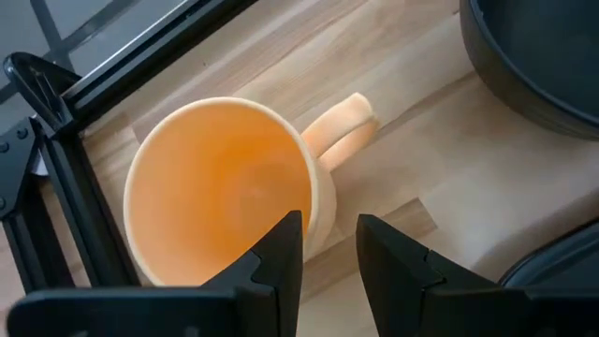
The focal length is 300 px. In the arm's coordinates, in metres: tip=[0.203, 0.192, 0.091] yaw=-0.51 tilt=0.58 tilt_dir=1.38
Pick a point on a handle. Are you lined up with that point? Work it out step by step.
Handle: at (338, 131)
Going straight down, the gripper lands at: (347, 228)
Offset right in the picture ≈ 0.003 m
Offset up in the picture ≈ 0.040 m
Picture right, in the arm's axes = (cos(yaw), sin(yaw)) = (cos(-0.51), sin(-0.51)) = (0.873, -0.488)
Picture up, in the arm's axes = (-sin(yaw), cos(yaw)) = (0.488, 0.873)
Move = offset right · picture right + offset up · picture up = 0.003 · (0.873, -0.488) + 0.040 · (0.488, 0.873) = (0.022, 0.033) m
Goal = tip + move = (0.203, 0.192) + (0.022, 0.033) = (0.225, 0.225) m
Distance to move = √(0.022² + 0.033²) = 0.040 m
Lined up (within 0.02 m)? 0.040 ≥ 0.02, so no
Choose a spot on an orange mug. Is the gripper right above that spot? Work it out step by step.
Orange mug: at (215, 187)
Going straight down, the gripper lands at: (347, 228)
Offset right in the picture ≈ -0.071 m
Offset up in the picture ≈ 0.022 m
Picture right, in the arm's axes = (cos(yaw), sin(yaw)) = (cos(-0.51), sin(-0.51)) = (0.873, -0.488)
Picture up, in the arm's axes = (-sin(yaw), cos(yaw)) = (0.488, 0.873)
Move = offset right · picture right + offset up · picture up = -0.071 · (0.873, -0.488) + 0.022 · (0.488, 0.873) = (-0.051, 0.054) m
Goal = tip + move = (0.203, 0.192) + (-0.051, 0.054) = (0.152, 0.246) m
Distance to move = √((-0.051)² + 0.054²) = 0.074 m
Lined up (within 0.02 m)? 0.074 ≥ 0.02, so no
